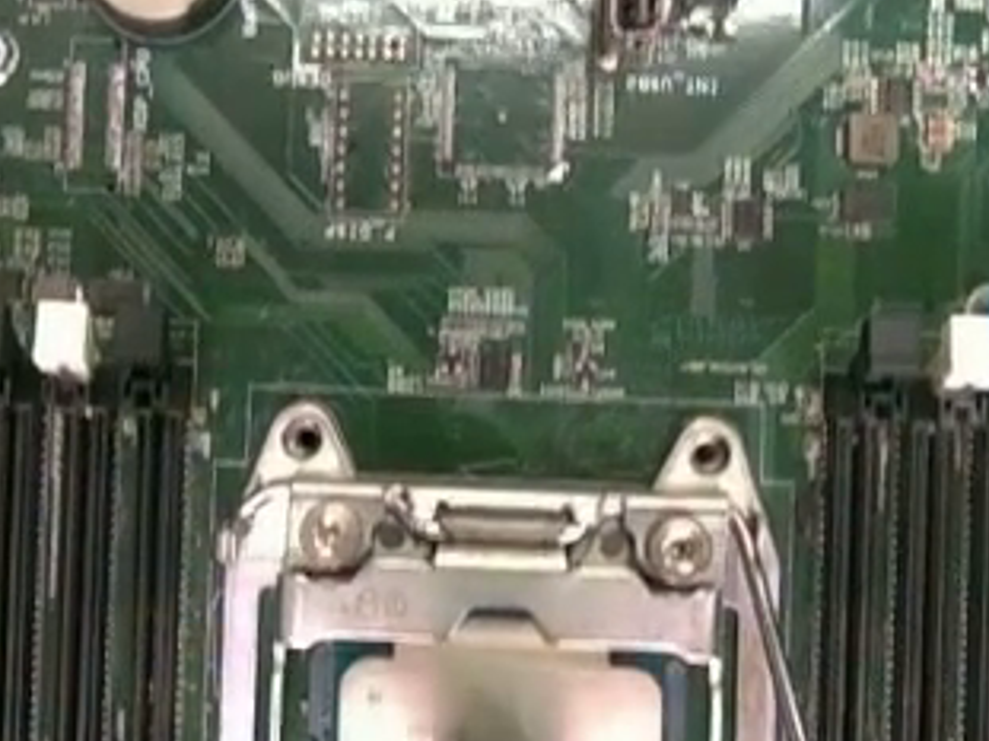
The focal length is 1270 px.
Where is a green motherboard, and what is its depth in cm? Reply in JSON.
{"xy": [570, 112], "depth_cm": 17.6}
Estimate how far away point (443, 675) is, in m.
0.17
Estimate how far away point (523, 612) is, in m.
0.17
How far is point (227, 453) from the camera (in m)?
0.17
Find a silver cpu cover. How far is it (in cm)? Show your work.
Position in the image: (519, 631)
Edges: (222, 676), (771, 698)
Apparent size = √((771 − 222)² + (698 − 676)²) = 549 px
Actual size ≈ 7.4 cm
Depth = focal length × actual size ÷ apparent size = 1270 × 7.4 ÷ 549 = 17.1 cm
